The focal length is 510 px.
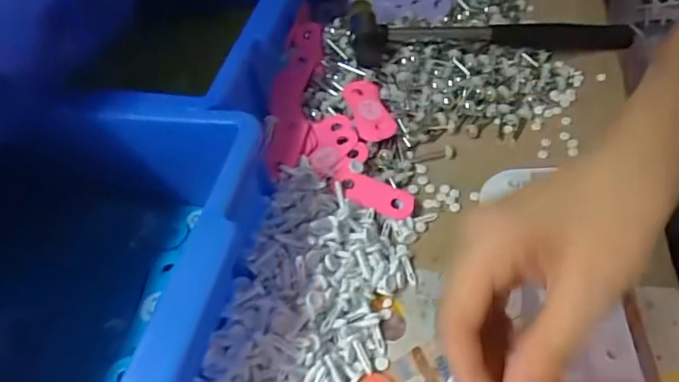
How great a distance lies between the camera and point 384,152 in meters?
0.39

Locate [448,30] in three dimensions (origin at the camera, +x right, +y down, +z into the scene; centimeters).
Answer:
(9.3, -13.7, 43.5)

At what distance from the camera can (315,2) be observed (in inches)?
19.36

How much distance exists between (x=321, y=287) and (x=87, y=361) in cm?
14.4

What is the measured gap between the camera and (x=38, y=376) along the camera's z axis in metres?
0.30

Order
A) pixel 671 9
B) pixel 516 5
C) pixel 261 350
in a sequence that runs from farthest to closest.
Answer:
pixel 671 9, pixel 516 5, pixel 261 350

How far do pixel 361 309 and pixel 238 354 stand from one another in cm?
7.8

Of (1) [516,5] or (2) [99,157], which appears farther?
(1) [516,5]

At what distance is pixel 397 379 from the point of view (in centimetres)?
29.1

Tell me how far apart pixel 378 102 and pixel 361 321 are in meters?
0.18

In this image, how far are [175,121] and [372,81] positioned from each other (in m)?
0.17

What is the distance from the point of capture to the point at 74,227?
0.37 metres

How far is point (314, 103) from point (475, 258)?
0.876 ft

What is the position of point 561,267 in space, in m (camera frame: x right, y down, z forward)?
(0.079, 0.027, 0.181)

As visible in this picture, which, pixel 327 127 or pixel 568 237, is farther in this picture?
pixel 327 127

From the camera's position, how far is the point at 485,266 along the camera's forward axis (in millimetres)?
187

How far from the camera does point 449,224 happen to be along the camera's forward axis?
0.35m

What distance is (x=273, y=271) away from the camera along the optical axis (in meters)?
0.31

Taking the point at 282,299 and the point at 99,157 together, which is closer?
the point at 282,299

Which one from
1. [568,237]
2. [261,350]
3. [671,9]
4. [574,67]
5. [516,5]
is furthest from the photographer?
[671,9]

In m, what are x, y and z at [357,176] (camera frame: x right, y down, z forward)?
(0.013, -0.011, 0.367)

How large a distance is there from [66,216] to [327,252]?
18.8 cm

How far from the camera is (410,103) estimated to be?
1.352ft
